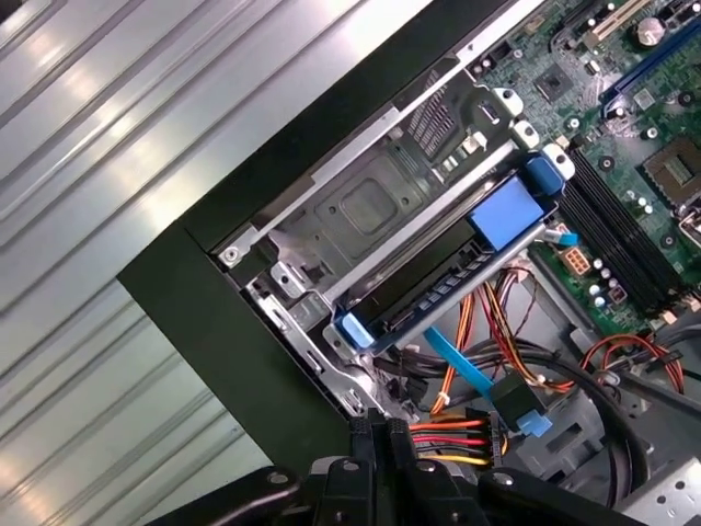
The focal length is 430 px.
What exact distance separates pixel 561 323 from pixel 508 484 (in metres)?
0.268

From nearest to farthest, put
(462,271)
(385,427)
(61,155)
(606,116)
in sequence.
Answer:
(385,427), (462,271), (606,116), (61,155)

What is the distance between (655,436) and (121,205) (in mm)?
407

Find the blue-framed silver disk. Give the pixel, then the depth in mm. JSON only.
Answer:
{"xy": [438, 289], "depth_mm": 194}

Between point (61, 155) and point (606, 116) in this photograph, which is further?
point (61, 155)

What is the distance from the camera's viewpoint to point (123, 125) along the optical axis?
13.62 inches

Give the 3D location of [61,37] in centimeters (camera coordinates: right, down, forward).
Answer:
(-23.0, -18.4, 34.1)

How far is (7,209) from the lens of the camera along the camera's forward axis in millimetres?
350

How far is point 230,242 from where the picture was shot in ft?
0.586

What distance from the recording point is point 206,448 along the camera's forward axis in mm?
356

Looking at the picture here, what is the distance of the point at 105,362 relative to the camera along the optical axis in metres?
0.355

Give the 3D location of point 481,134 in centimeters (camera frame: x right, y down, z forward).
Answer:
(6.6, -6.8, 21.8)

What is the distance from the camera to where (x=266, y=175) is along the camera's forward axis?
17.2 cm

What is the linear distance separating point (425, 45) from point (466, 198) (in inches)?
2.58

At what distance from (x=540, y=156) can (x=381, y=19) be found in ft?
0.729

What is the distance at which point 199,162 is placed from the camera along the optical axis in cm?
34.7

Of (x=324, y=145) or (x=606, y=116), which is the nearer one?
(x=324, y=145)

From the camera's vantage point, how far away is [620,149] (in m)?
0.321
